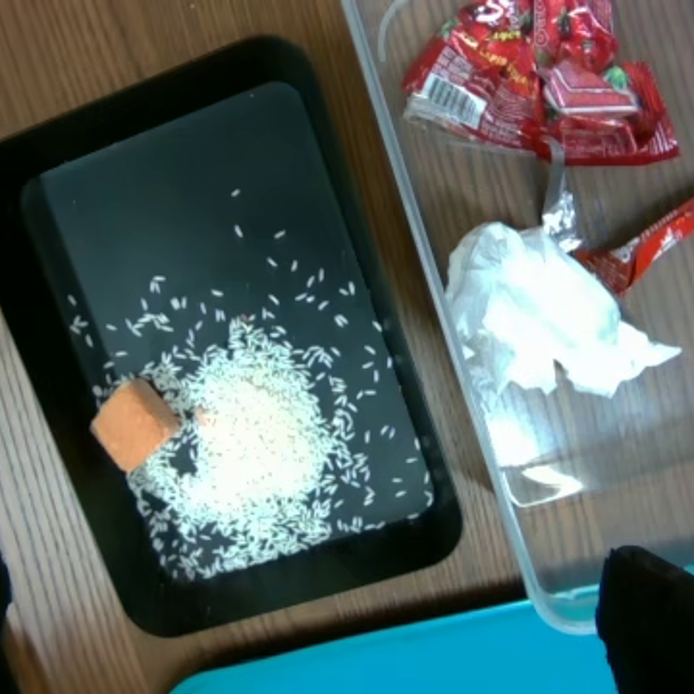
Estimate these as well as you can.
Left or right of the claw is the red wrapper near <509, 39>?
right
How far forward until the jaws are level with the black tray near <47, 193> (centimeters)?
~27.1 cm
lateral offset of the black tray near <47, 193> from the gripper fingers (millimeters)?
left 140 mm
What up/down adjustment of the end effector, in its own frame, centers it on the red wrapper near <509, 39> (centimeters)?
up 7.4 cm
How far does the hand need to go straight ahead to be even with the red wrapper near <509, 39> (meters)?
~0.257 m
